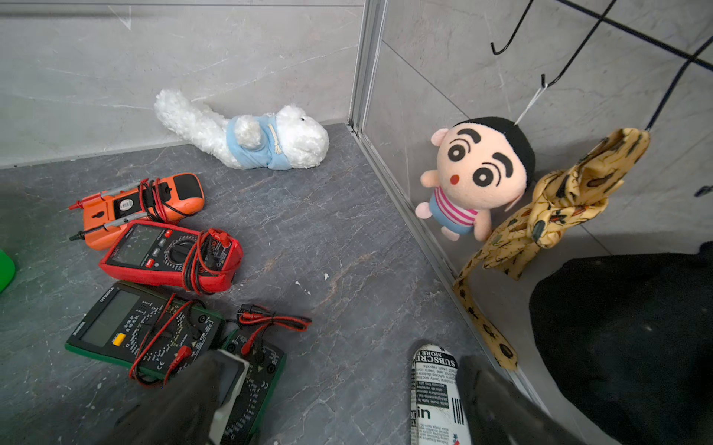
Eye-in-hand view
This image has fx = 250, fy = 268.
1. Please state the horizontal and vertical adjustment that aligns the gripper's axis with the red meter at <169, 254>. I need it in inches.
9.6 left, 4.1 down
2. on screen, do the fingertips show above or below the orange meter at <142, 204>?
Below.
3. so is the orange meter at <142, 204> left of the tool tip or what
Yes.
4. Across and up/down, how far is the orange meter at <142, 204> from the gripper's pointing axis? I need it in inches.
12.6 left, 2.5 down
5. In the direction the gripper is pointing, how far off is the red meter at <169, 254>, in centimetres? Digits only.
22.8
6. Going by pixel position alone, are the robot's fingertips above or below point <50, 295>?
Below.
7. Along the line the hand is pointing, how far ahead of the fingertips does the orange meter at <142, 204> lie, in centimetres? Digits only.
30.0
